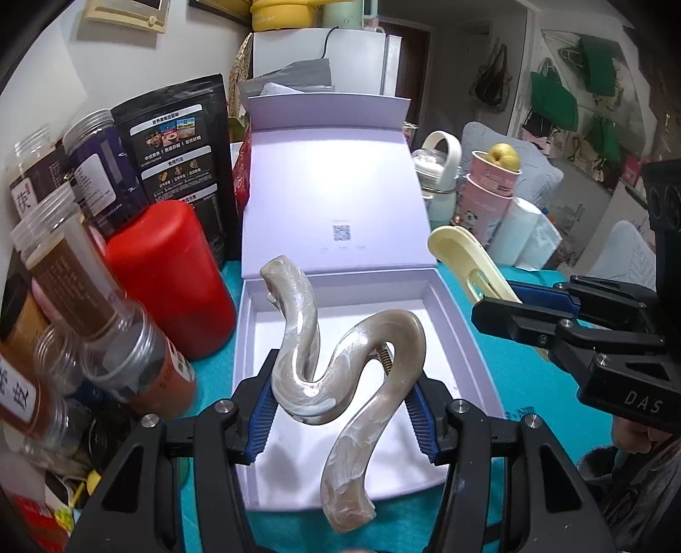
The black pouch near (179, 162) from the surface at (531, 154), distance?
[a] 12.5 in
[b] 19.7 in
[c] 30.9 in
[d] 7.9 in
c

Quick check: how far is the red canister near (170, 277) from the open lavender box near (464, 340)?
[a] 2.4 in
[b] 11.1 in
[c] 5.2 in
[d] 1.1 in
b

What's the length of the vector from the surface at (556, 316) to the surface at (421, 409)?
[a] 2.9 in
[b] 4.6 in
a

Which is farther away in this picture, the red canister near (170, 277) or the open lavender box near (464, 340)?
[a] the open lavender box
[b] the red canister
a

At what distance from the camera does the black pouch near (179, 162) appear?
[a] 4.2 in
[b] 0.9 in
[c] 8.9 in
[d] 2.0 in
c

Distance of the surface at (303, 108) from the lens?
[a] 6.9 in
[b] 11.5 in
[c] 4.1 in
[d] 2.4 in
b

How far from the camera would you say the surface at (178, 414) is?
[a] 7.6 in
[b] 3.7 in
a

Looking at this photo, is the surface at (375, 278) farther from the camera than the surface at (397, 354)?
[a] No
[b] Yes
b

